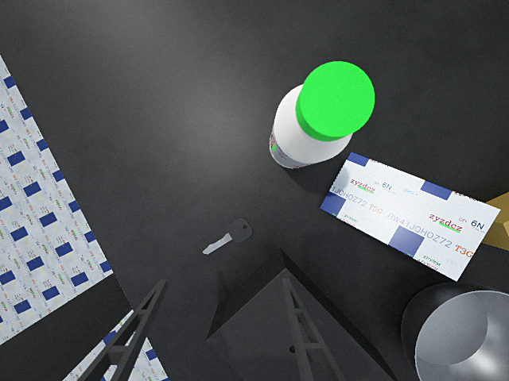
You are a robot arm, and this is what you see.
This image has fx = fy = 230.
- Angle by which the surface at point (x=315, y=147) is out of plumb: 21°
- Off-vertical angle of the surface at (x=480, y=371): 28°
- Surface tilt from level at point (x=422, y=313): 86°
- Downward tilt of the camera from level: 87°
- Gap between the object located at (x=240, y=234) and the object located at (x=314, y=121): 2.4 inches
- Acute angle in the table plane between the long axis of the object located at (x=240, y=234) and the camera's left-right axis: 32°
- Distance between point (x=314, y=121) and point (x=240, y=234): 6.0 inches
